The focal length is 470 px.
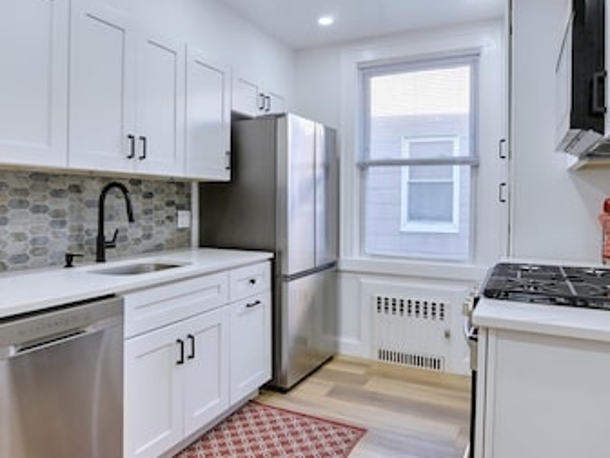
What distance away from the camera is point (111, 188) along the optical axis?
2.53 metres

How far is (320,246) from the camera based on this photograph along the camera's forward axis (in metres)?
3.57

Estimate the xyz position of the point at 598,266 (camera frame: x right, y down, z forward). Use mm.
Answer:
(1511, 184, 2567)

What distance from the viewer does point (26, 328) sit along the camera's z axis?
1490mm

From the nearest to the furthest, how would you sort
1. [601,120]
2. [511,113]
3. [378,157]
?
[601,120], [511,113], [378,157]

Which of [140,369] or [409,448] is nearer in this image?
[140,369]

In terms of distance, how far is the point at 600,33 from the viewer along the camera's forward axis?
5.08ft

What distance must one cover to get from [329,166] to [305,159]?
47 cm

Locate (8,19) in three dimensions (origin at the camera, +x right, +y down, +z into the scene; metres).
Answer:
(-1.15, -0.81, 1.69)

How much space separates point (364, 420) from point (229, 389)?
0.81m

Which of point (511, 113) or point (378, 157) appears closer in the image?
point (511, 113)

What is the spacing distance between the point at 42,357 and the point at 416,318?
2.76 metres

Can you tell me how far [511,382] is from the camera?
145cm

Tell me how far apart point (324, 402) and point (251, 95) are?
2.18 meters

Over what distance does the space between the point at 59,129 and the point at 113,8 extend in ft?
2.25

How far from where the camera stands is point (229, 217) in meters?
3.26

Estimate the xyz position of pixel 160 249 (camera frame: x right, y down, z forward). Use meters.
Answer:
(-0.94, 0.13, 2.98)

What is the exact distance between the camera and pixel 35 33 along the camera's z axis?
70.7 inches

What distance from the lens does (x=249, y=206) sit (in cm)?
316

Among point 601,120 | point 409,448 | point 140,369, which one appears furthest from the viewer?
point 409,448

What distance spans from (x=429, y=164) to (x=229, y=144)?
1.61 meters

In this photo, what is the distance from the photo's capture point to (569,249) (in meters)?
2.94

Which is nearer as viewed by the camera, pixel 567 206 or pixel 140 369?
pixel 140 369
